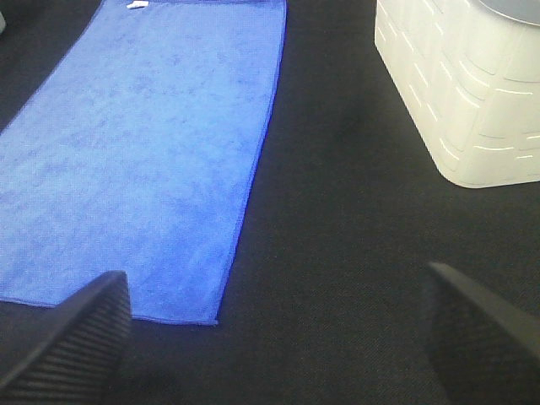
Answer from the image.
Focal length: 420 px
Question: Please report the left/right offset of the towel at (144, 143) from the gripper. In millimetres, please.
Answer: 145 millimetres left.

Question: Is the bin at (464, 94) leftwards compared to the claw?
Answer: no

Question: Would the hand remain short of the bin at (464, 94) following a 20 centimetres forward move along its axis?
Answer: yes

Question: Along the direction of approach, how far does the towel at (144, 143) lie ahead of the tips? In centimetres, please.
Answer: Something like 40.5 centimetres.

